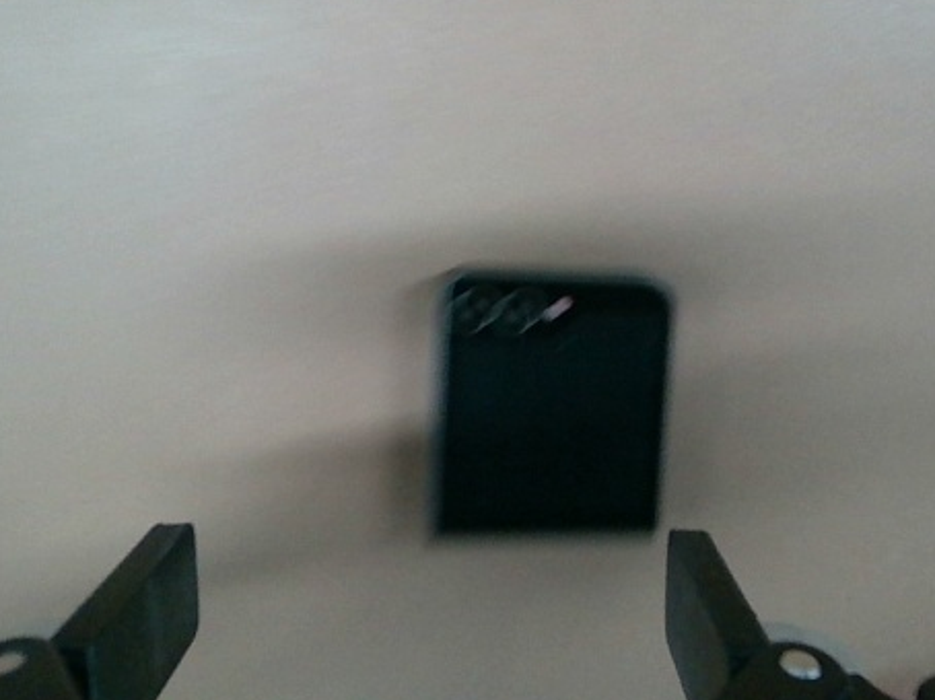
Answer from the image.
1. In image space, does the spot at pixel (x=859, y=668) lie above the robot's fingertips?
no
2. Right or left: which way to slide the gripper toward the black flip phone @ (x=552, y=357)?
right
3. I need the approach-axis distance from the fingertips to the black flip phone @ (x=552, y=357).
~2.8 inches
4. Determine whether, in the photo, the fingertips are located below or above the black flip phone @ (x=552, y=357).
below
